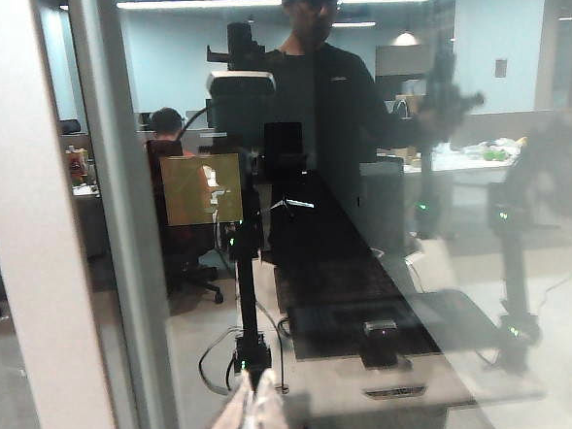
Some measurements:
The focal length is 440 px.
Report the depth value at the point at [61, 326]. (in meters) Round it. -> Roughly 0.21 m.
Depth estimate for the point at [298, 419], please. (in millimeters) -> Around 943 mm.
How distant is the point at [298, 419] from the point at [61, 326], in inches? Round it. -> Roughly 33 in in a straight line.
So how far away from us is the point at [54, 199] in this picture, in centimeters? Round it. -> 20 cm or so.
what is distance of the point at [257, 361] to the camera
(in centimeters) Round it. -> About 98 cm from the camera.
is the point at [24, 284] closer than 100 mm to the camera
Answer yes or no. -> No
